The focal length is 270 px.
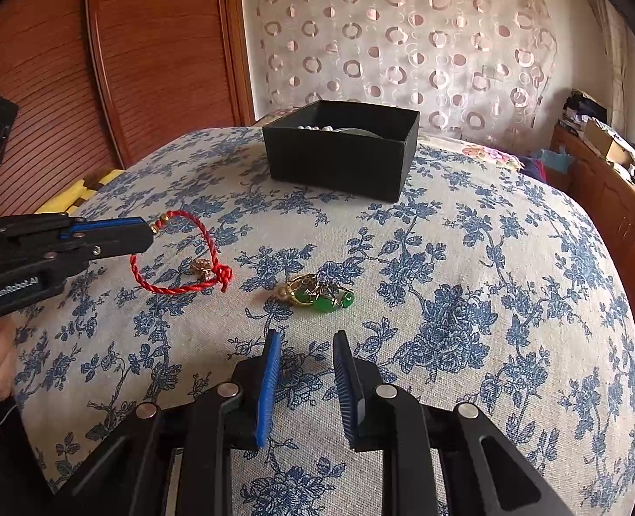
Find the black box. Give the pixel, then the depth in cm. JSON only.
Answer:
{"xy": [343, 150], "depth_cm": 21.0}

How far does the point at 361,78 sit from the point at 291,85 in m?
0.587

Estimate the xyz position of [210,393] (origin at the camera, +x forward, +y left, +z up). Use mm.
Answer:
(72, 33, -42)

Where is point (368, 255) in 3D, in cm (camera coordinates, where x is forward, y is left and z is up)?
(18.1, -3.5, 0.2)

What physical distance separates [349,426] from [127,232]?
15.2 cm

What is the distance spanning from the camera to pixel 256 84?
1991 mm

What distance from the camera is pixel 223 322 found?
146 mm

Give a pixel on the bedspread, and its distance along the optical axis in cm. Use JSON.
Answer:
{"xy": [484, 262], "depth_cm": 17.1}

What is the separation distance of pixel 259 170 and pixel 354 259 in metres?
0.168

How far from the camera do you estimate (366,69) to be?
1649mm

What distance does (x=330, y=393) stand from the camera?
4.56 inches

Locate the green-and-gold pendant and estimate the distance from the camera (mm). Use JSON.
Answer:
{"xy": [318, 295], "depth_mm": 152}

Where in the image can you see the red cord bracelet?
(185, 257)

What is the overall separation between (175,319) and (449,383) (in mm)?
160

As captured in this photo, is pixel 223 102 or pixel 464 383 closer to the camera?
pixel 464 383

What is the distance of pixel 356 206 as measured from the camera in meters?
0.224

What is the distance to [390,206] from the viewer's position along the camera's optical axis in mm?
223

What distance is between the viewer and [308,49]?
1666 millimetres

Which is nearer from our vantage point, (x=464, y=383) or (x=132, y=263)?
(x=464, y=383)

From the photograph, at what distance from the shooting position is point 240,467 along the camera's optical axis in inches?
3.50

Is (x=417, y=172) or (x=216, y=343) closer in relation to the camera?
(x=216, y=343)
